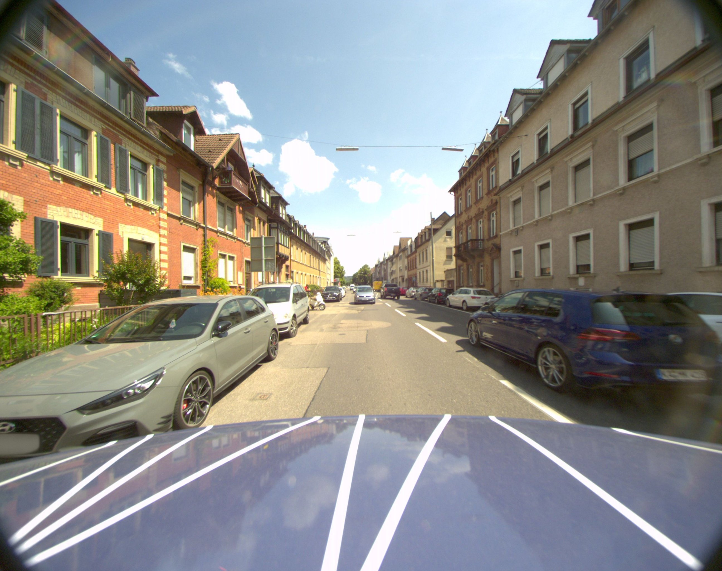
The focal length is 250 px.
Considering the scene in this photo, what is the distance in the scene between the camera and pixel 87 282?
833 cm

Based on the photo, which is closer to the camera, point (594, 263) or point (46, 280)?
point (46, 280)

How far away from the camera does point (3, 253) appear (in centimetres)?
514

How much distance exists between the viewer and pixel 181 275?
12.4 m

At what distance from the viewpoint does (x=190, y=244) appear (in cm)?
1308

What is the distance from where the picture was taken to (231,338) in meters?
3.88

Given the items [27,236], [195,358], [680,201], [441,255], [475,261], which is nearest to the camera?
[195,358]

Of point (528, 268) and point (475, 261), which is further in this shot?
point (475, 261)

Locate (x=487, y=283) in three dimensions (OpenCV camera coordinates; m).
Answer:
(10.13, -0.40, 20.50)

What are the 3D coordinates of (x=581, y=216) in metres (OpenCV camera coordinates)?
(10.03, -3.28, 11.62)

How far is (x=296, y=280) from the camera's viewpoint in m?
32.7

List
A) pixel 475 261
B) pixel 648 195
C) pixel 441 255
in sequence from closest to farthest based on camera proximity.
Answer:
pixel 648 195, pixel 475 261, pixel 441 255

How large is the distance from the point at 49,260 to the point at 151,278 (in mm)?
2702

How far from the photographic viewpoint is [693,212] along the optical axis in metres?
7.65

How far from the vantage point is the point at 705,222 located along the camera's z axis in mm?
7380

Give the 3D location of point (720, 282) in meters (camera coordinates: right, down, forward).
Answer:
(10.04, -0.15, 7.11)

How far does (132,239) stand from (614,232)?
744 inches

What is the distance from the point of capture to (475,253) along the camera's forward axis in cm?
2096

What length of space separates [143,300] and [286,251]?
18.0m

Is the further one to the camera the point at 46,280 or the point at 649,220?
the point at 649,220

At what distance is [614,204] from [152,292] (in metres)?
16.9

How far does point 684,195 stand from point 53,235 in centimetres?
1896

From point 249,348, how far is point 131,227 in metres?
9.48
